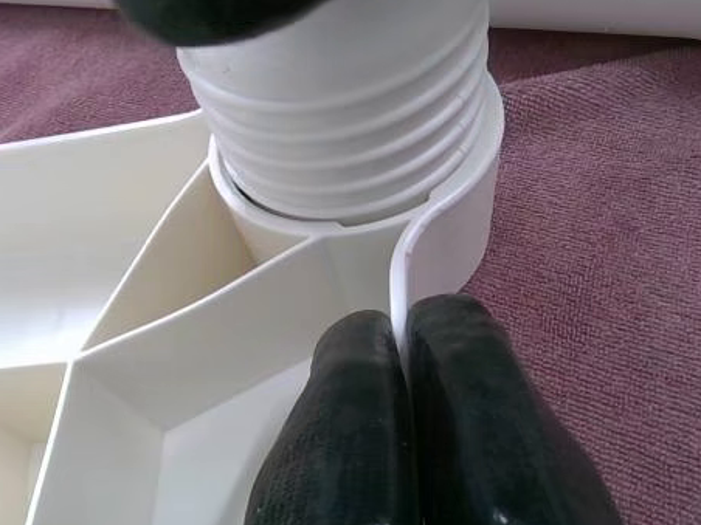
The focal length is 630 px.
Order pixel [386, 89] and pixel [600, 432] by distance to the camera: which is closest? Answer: pixel [386, 89]
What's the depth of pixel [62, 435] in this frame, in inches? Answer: 5.1
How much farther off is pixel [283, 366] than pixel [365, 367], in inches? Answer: 2.9
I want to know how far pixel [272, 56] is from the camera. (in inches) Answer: 3.4
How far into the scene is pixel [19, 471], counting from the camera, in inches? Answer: 6.4
